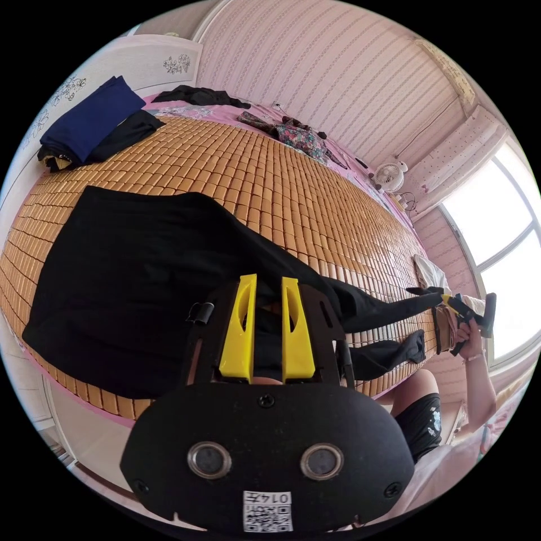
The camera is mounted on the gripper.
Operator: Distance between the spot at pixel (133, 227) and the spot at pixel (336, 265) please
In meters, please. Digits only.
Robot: 0.369
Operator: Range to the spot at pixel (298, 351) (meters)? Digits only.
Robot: 0.069
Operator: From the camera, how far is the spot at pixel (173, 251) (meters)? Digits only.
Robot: 0.183
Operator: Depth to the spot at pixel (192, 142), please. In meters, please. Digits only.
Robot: 0.312
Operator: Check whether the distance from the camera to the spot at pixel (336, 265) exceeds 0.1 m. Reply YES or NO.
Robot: YES
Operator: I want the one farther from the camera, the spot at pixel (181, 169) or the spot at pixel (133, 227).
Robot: spot at pixel (181, 169)
